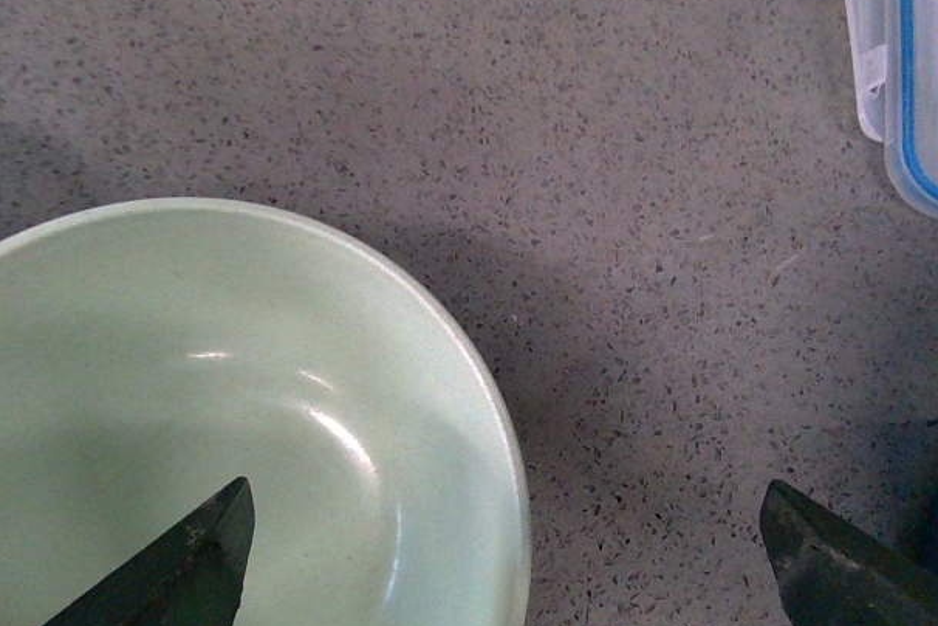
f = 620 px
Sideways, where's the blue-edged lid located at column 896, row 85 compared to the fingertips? Right: 0.155 meters
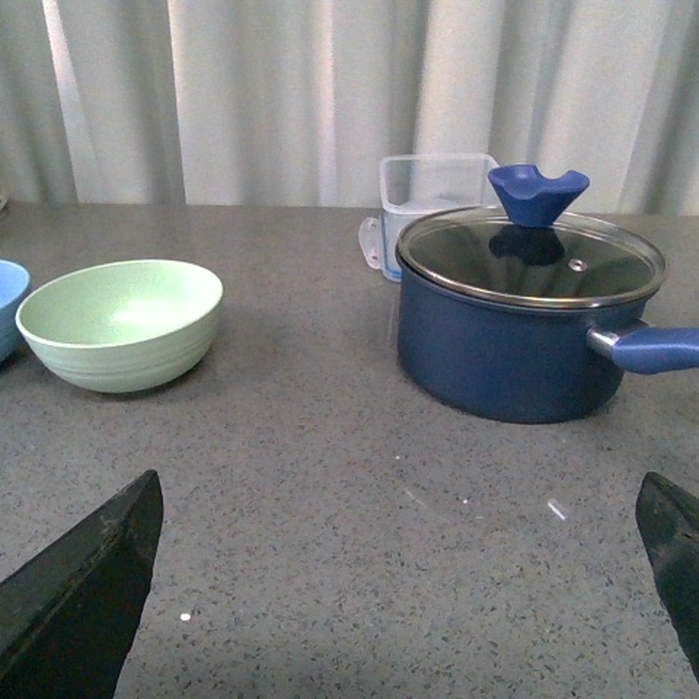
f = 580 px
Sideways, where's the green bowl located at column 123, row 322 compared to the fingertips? Left: 0.180 meters
